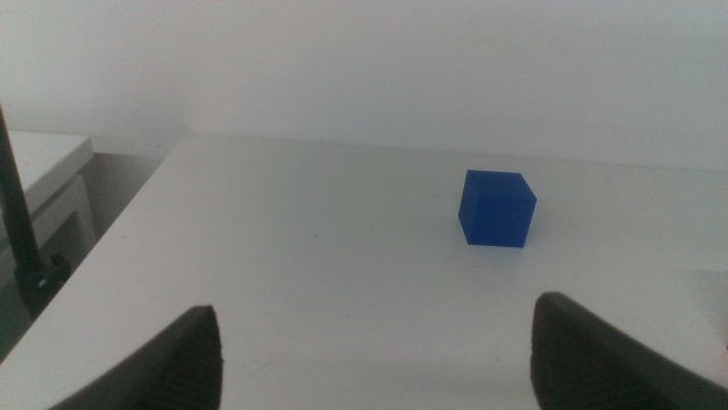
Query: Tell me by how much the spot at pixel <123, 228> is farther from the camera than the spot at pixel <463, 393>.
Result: 0.141 m.
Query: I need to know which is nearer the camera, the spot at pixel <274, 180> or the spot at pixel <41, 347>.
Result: The spot at pixel <41, 347>.
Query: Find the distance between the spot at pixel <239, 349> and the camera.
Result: 0.338 m.
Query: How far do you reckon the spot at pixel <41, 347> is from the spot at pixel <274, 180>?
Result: 0.278 m.
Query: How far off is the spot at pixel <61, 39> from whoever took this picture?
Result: 0.598 m.
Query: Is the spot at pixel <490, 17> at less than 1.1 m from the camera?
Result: Yes.
